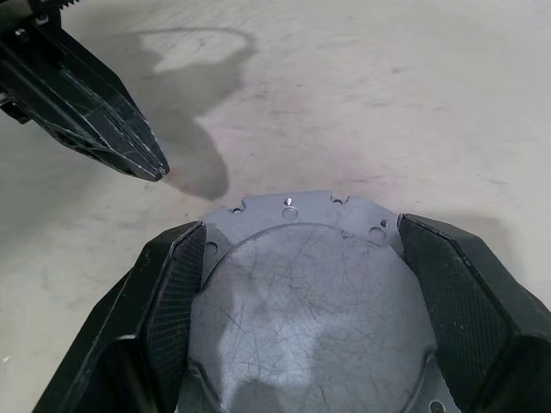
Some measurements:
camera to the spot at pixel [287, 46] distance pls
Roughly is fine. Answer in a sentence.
The scene depth at the spot at pixel [287, 46] is 24 cm.

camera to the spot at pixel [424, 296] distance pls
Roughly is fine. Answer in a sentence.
The scene depth at the spot at pixel [424, 296] is 9 cm.

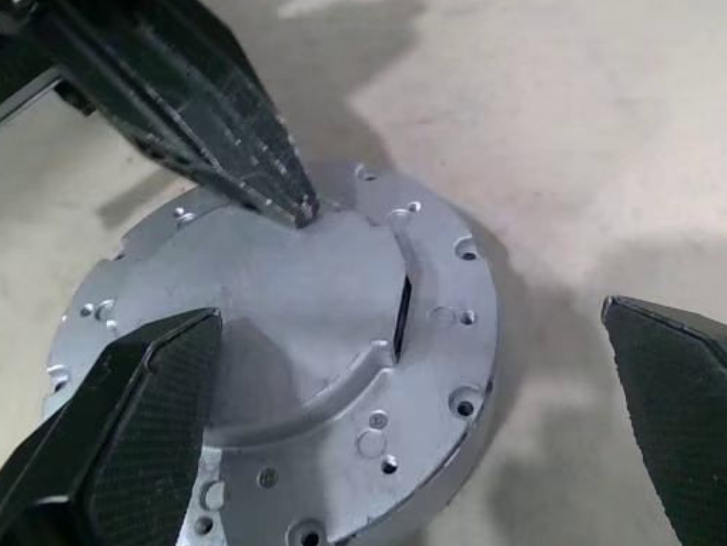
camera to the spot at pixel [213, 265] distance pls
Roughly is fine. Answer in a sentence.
The scene depth at the spot at pixel [213, 265] is 12 cm.

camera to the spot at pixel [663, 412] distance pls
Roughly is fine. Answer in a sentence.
The scene depth at the spot at pixel [663, 412] is 8 cm.

